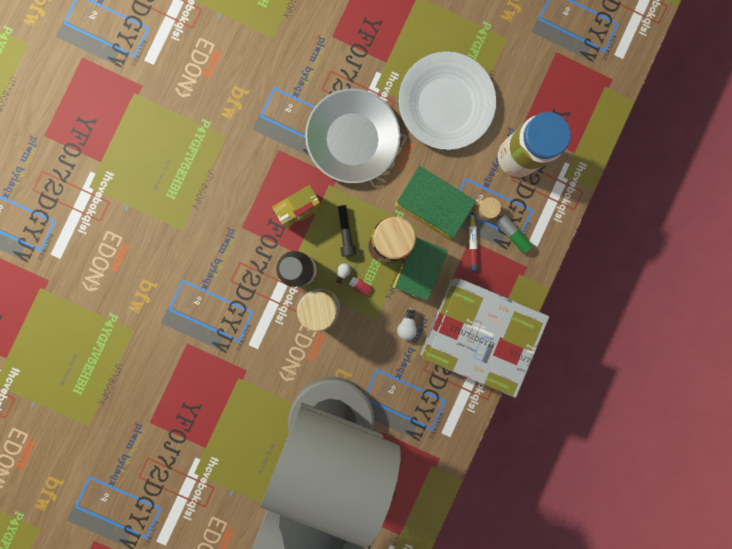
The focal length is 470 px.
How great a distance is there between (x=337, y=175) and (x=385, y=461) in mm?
458

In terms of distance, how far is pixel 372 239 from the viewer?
640mm

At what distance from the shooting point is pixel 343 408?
0.701 metres

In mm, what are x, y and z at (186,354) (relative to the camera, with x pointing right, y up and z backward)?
(-294, -131, -763)

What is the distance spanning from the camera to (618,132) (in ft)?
2.595

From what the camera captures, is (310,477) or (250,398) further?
(250,398)

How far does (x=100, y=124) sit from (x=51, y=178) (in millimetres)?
117

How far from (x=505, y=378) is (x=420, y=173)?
1.138ft

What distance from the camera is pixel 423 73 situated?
76.7 centimetres

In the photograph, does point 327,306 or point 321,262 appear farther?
point 321,262

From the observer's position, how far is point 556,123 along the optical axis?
0.659 meters

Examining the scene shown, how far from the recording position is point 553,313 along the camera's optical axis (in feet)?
4.404

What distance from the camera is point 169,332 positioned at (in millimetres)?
762

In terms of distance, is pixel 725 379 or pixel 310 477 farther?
pixel 725 379

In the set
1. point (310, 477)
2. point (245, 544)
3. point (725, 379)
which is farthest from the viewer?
point (245, 544)

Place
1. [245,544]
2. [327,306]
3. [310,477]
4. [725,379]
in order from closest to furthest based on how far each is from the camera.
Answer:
[310,477]
[327,306]
[725,379]
[245,544]

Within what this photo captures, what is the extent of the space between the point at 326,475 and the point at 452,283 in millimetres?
403

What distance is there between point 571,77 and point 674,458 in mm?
636

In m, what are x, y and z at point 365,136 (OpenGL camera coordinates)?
(-0.001, 0.228, -0.772)

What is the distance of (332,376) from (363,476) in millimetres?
325

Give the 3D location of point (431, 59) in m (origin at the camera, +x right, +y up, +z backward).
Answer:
(0.107, 0.350, -0.761)

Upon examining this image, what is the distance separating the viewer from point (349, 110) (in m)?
0.769

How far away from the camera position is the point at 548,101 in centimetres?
78.7
